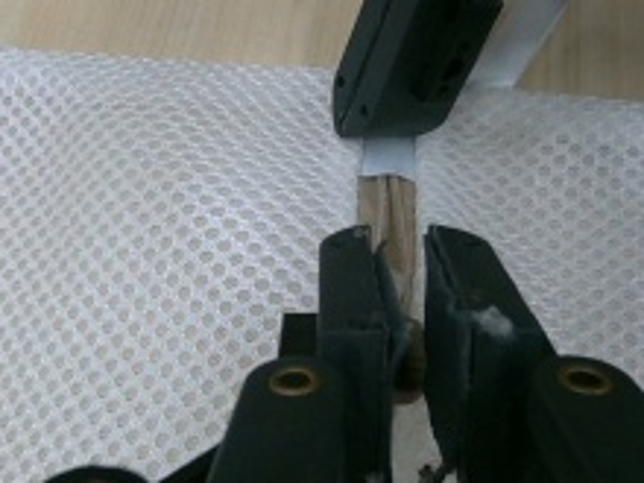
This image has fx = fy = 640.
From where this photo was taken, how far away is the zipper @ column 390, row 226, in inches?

5.7 inches

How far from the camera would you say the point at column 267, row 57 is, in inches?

7.0 inches

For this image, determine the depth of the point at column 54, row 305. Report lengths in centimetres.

14.8 centimetres

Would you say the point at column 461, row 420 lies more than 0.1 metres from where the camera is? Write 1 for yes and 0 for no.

0

